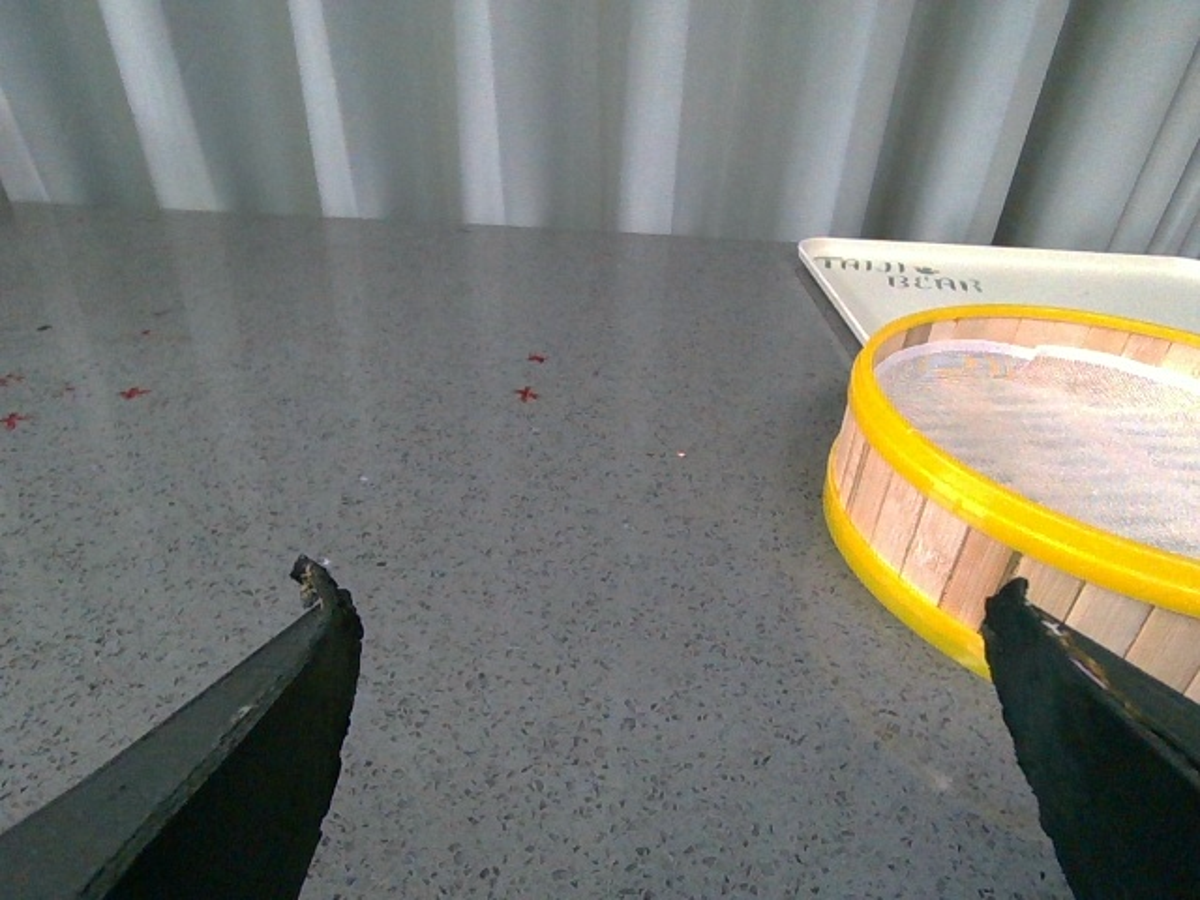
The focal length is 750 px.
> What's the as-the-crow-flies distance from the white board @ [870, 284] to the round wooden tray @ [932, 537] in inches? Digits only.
16.2
